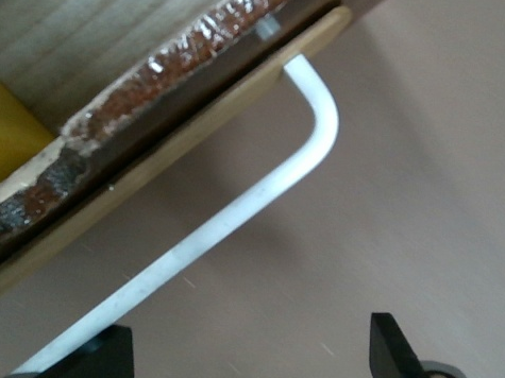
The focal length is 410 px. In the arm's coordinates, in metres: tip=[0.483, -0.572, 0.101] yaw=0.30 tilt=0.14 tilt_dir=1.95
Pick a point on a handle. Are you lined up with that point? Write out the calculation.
Handle: at (250, 210)
Where the gripper would land: (261, 279)
Offset right in the picture ≈ 0.006 m, after correcting for the viewing angle (in raw pixels, the point is left of the landing spot)
Offset up in the picture ≈ 0.051 m
Picture right, in the arm's axes = (cos(yaw), sin(yaw)) = (cos(0.30), sin(0.30)) = (0.955, 0.296)
Picture up, in the arm's axes = (-sin(yaw), cos(yaw)) = (-0.296, 0.955)
Move = offset right × picture right + offset up × picture up = 0.006 × (0.955, 0.296) + 0.051 × (-0.296, 0.955) = (-0.009, 0.050) m
New position = tip + move = (0.483, -0.572) + (-0.009, 0.050) = (0.474, -0.522) m
Length of the move = √((-0.009)² + 0.050²) = 0.051 m
Lined up (within 0.02 m)? 0.051 ≥ 0.02, so no
